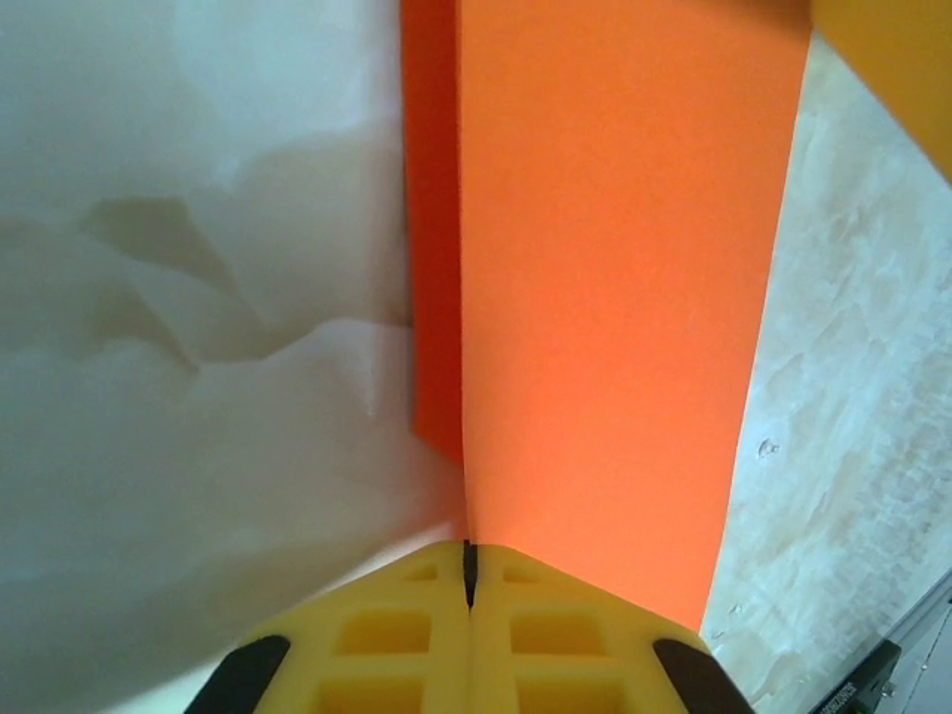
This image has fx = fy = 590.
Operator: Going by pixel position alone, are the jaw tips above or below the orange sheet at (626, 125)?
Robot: Below.
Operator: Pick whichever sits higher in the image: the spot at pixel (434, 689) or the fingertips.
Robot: The fingertips.
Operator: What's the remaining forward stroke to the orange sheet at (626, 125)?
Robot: 0.040 m.
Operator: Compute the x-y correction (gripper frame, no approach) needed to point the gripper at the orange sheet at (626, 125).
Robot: 0.027 m to the right, then 0.064 m up.
